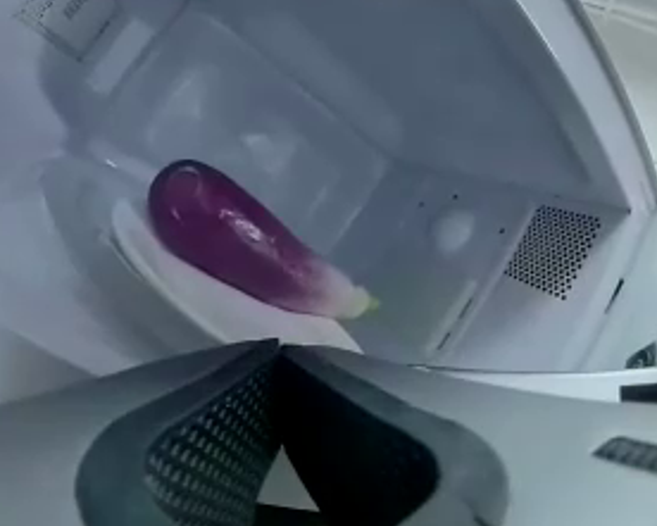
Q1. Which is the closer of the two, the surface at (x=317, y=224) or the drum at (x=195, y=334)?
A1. no drum visible

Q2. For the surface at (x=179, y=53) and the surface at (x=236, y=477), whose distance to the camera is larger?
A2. the surface at (x=179, y=53)

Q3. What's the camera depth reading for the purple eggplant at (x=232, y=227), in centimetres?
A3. 17.1 centimeters

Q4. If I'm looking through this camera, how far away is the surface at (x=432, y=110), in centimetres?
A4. 23.9 centimeters

